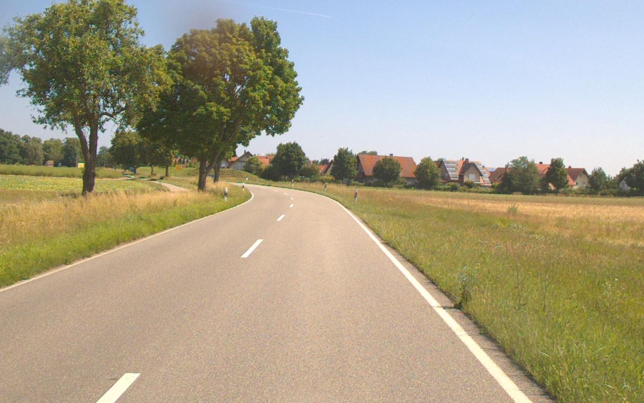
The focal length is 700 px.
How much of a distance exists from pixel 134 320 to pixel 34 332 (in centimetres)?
102

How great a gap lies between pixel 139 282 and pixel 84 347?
395 centimetres

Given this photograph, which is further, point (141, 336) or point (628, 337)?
point (141, 336)

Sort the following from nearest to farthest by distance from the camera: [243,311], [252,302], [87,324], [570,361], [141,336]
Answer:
[570,361] < [141,336] < [87,324] < [243,311] < [252,302]

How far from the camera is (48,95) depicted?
24.4m

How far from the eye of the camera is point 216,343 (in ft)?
21.5

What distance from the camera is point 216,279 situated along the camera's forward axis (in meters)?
10.6

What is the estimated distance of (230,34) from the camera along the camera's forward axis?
156 feet

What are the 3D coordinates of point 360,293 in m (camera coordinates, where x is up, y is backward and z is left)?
(-1.17, -9.40, -0.51)

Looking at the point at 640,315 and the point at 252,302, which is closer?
the point at 640,315

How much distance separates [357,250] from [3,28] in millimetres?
16256

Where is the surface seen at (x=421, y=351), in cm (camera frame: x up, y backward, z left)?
(-127, -629, -88)

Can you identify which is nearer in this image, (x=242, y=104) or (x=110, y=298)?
(x=110, y=298)

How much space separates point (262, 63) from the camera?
46105 millimetres

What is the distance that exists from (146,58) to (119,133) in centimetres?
502

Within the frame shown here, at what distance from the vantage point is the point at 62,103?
23141mm

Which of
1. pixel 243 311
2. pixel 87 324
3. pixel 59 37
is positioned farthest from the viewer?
pixel 59 37

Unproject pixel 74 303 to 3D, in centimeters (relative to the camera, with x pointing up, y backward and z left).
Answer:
(-119, -867, 303)

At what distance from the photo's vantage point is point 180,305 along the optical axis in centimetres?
846

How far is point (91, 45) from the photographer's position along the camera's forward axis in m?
22.9

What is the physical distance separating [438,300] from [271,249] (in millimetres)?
6621

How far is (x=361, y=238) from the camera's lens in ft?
59.2

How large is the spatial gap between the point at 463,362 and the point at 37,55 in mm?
21089
